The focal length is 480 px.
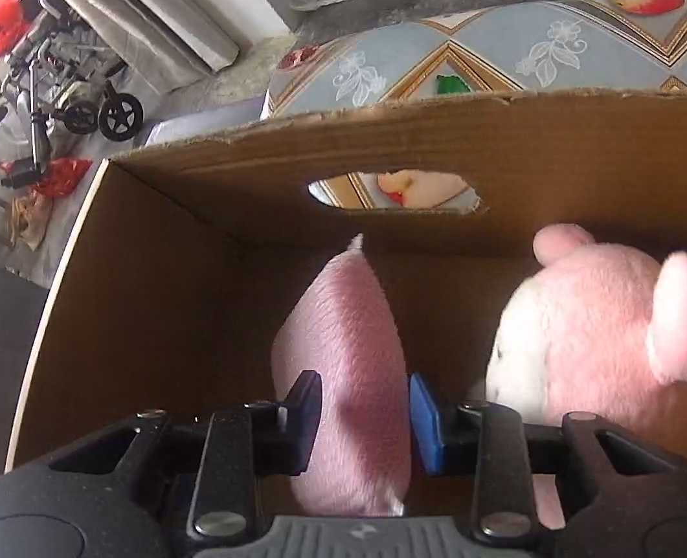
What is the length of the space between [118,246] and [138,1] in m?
1.360

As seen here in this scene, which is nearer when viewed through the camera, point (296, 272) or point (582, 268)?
point (582, 268)

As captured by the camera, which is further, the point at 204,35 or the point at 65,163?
the point at 65,163

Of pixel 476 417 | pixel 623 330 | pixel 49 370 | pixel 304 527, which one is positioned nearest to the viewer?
pixel 304 527

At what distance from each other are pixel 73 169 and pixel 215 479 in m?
1.983

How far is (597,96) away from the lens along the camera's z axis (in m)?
0.124

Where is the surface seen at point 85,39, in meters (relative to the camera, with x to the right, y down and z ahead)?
(-0.920, -0.834, 1.384)

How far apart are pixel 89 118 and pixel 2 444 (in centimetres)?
129.4

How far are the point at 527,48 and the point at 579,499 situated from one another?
31.3cm

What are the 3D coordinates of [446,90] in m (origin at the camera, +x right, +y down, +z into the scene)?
(0.071, -0.131, 0.313)

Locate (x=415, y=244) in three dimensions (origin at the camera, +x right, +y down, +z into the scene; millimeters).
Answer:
(38, -18, 253)

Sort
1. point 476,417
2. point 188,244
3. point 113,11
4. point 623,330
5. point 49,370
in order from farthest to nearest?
point 113,11 > point 188,244 > point 49,370 > point 623,330 > point 476,417

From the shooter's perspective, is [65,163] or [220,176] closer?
[220,176]

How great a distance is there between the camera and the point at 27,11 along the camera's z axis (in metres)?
1.345

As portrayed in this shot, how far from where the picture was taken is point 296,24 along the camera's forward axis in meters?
1.331

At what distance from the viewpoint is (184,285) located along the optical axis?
0.288 meters

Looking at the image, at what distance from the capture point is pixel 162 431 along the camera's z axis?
3.26 inches

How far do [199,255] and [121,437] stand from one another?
226 mm

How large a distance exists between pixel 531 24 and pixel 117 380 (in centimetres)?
36.1

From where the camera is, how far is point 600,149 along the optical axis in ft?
0.473

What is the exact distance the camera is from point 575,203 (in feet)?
0.578

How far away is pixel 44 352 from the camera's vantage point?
21.3 centimetres

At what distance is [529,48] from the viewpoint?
29.2 centimetres
